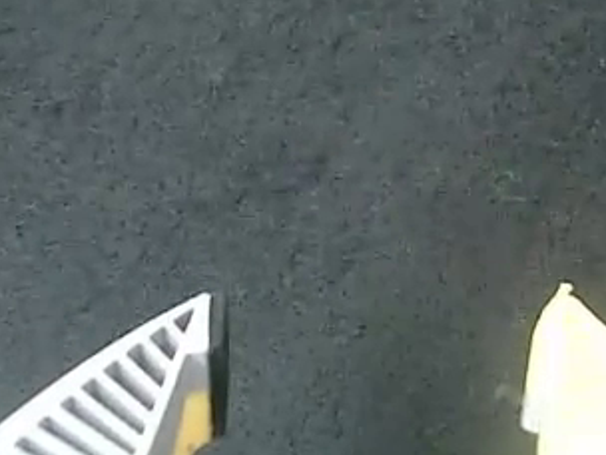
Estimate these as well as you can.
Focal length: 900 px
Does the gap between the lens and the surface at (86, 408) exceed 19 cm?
no
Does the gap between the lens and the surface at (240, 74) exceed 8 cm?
yes
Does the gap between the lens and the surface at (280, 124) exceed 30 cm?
no
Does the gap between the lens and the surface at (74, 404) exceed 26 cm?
no
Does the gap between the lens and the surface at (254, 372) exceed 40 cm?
no
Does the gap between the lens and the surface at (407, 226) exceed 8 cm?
yes
